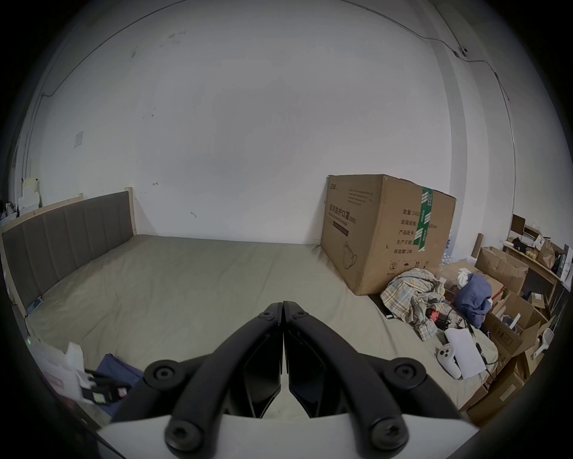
How much depth separates the point at <339, 235> from the point at <318, 232>?

32.0 centimeters.

how far away is the point at <378, 198> from the camera in this shot

55.4 centimeters.

Tell me the distance from the viewpoint to the point at <431, 237>.

60.9 centimeters.

If you stretched a string from the point at <268, 140> straight to the point at <219, 119>, how long would it be?

37.5 centimeters.

What's the distance to the point at <379, 321> from the camera position?

49.1 centimeters.

Work out how far the point at <268, 140> is from the camera's viewpoint.

100.8 centimeters.

Quick sanity check: the point at <219, 119> more than 70 centimeters out from the camera?

Yes.

distance the point at <378, 198> and the point at <339, 235>

37.9 centimeters.

